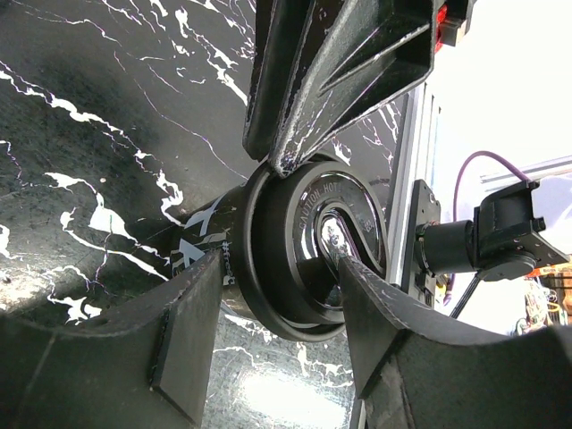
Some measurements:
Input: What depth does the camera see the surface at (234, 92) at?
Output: 27.4 centimeters.
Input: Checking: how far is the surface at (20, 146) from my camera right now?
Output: 16.6 centimeters.
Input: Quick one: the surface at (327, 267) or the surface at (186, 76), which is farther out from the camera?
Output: The surface at (186, 76).
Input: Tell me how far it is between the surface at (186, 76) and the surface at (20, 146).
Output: 11.6 centimeters.
